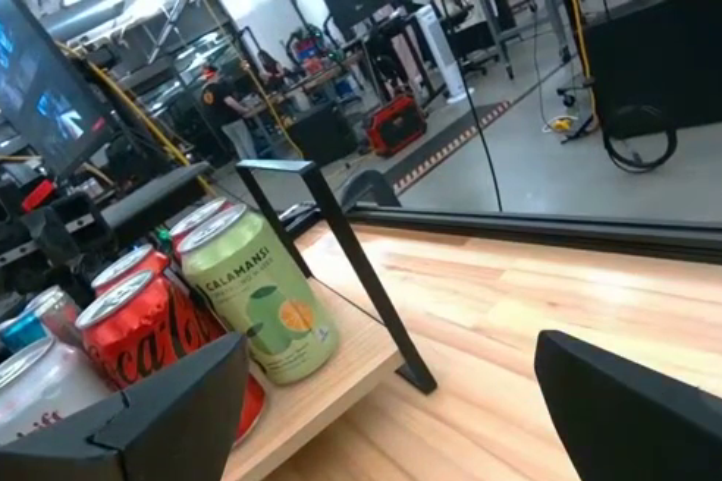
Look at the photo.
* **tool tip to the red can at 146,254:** 30 cm
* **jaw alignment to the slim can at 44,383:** left 18 cm; down 10 cm
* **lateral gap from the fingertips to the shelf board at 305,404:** left 4 cm
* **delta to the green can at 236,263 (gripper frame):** left 8 cm; down 5 cm; forward 18 cm
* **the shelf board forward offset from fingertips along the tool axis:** 17 cm
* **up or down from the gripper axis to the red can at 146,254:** down
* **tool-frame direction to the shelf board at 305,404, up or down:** down
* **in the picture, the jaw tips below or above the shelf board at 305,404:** above
